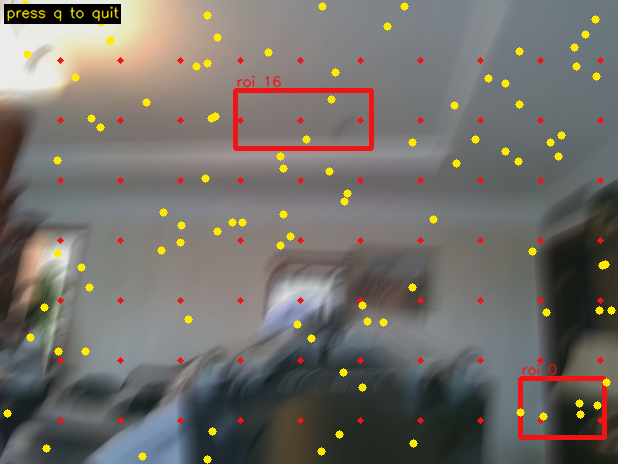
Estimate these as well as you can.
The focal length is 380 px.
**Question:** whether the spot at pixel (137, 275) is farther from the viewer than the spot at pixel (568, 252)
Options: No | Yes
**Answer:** Yes

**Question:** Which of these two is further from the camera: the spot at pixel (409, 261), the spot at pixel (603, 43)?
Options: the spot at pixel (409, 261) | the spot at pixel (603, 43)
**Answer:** the spot at pixel (409, 261)

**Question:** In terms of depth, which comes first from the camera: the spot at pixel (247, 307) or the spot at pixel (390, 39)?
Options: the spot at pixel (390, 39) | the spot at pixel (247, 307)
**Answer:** the spot at pixel (390, 39)

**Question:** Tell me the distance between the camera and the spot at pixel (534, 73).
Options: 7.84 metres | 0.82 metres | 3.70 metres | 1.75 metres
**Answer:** 1.75 metres

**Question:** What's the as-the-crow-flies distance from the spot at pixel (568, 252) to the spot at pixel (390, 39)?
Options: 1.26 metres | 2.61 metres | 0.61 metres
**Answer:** 2.61 metres

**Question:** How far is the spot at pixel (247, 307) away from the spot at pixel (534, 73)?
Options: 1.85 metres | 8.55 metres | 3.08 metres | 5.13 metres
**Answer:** 3.08 metres

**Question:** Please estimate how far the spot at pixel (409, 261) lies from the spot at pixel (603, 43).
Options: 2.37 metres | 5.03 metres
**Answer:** 2.37 metres

